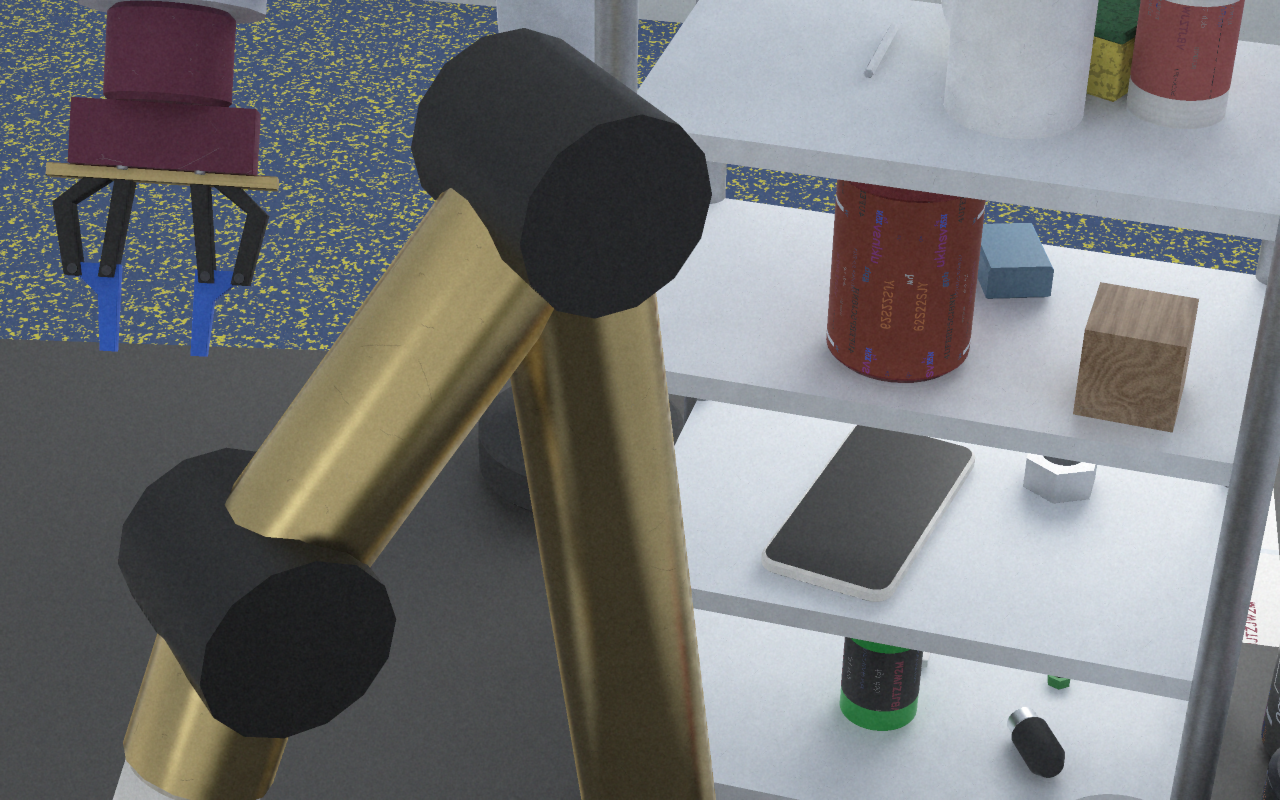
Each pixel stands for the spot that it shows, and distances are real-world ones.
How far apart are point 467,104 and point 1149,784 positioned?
0.73 m

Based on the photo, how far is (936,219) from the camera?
3.593 feet

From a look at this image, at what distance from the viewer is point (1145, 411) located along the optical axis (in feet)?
3.65

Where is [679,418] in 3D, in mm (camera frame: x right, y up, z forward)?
(27, -13, 1576)

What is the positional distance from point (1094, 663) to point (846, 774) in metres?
0.19

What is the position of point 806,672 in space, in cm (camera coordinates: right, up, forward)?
(10.1, -16.6, 137.8)

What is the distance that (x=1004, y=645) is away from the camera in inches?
46.76

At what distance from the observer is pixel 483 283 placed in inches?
28.88

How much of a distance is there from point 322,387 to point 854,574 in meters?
0.53

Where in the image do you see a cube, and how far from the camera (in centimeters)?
[1135,356], 109.9 centimeters

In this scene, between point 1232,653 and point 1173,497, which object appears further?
point 1173,497

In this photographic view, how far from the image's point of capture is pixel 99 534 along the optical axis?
1509 mm

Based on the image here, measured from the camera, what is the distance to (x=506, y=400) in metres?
1.59

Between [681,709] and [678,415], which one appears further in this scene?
[678,415]

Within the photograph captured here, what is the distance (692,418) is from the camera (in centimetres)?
136.6

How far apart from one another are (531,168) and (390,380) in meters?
0.09

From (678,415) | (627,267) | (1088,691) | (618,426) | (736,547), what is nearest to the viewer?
(627,267)

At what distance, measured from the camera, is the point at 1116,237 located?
3669 mm
